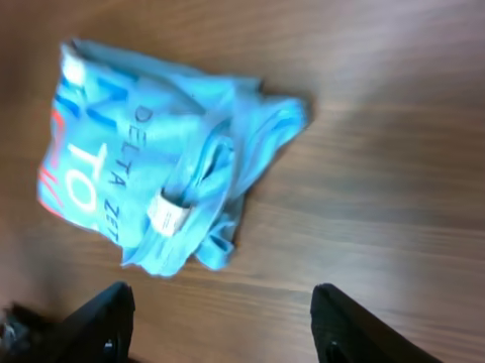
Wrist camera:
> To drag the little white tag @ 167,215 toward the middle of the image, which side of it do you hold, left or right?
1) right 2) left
1) right
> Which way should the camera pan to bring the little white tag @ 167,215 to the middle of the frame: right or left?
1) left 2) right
1) left
